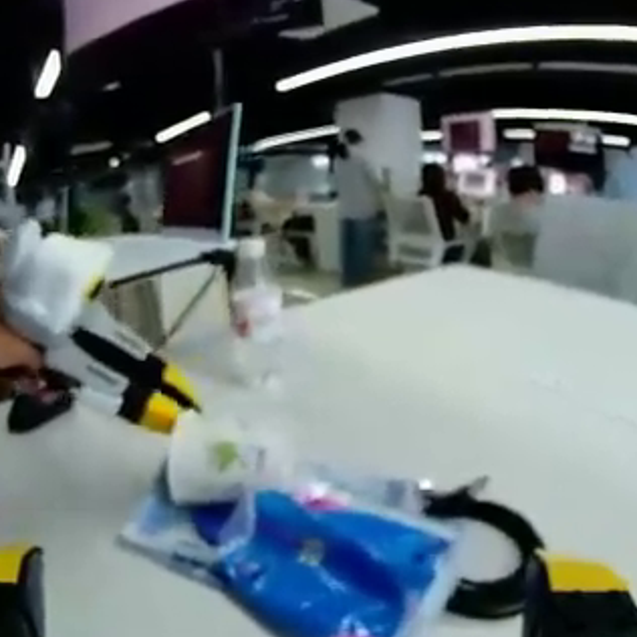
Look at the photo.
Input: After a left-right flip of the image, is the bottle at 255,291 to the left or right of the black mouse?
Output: Left
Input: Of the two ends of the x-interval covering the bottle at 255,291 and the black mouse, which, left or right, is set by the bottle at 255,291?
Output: Right
